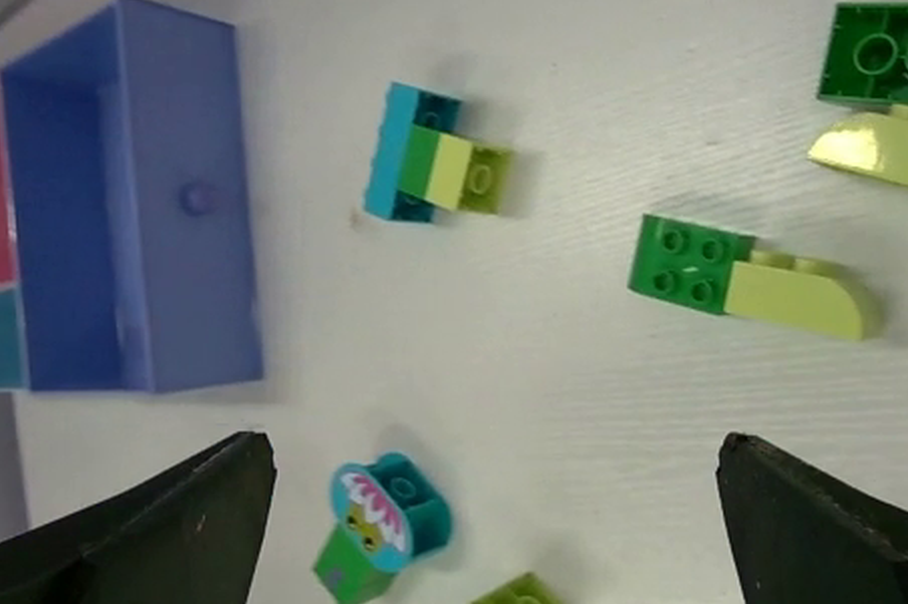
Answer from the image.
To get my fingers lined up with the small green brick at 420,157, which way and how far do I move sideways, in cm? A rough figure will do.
Left: 3 cm
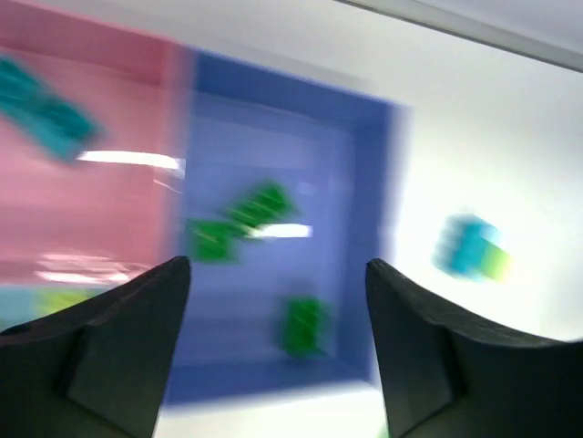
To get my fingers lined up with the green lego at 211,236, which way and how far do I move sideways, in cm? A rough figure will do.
Left: 5 cm
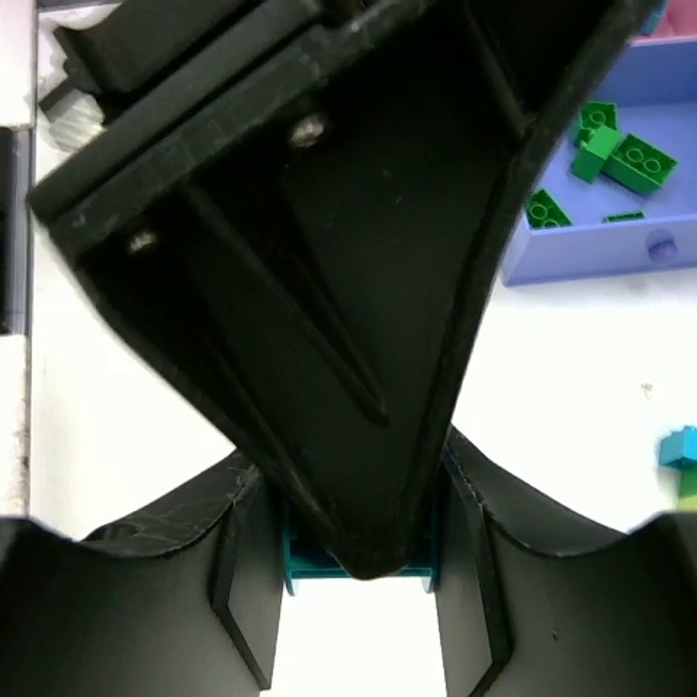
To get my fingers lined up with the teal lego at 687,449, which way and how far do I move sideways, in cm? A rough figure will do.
Right: 21 cm
